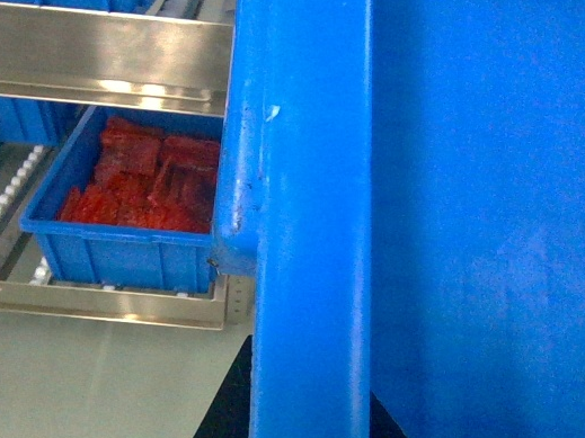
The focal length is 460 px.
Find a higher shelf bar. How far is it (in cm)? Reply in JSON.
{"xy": [46, 51], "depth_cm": 44.7}
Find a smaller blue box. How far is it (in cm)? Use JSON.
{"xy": [130, 208], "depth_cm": 98.0}
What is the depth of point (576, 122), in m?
0.240
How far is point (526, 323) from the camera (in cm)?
21.7
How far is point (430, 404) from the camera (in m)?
0.200
